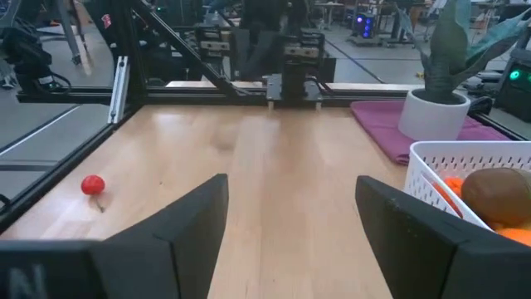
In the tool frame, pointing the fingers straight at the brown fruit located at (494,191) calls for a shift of 19.2 cm right and 6.3 cm down.
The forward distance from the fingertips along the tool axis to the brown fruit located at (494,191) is 11.1 cm.
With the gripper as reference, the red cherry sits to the left.
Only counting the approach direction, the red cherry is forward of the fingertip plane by 20.2 cm.
